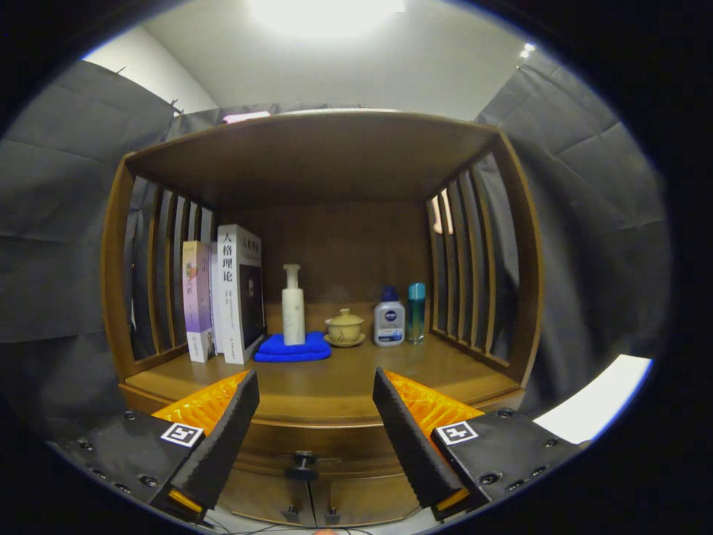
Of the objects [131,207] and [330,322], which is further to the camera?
[131,207]

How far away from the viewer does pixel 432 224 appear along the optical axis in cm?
55.7

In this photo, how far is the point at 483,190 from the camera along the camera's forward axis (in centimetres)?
35.1

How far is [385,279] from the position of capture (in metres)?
0.575

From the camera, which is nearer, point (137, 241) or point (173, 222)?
point (173, 222)

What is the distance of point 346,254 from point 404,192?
8.46 inches

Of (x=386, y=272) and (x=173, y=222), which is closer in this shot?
(x=173, y=222)

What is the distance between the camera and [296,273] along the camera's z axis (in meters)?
0.471

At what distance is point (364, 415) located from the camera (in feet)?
0.715

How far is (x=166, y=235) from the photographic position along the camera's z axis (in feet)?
1.122

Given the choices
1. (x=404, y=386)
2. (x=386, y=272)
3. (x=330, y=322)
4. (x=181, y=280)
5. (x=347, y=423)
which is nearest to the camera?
(x=404, y=386)

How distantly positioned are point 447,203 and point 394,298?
0.250 m

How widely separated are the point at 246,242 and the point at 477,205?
1.356ft

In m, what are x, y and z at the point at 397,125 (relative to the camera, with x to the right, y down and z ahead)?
(0.061, -0.209, 0.262)

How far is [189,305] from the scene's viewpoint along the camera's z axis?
1.077 feet

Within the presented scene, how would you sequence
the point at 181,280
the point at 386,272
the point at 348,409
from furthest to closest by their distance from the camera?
the point at 386,272, the point at 181,280, the point at 348,409

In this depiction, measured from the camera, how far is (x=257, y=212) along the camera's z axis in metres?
0.557

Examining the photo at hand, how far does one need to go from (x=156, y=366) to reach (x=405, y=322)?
1.621 feet

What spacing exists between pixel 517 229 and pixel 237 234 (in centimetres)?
41.8

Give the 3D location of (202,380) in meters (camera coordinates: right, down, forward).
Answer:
(-0.215, 0.187, 0.262)

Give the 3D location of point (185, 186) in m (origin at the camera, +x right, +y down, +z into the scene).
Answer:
(-0.319, -0.185, 0.358)

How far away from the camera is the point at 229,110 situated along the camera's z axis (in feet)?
3.518

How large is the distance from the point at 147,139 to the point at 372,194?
122.2cm
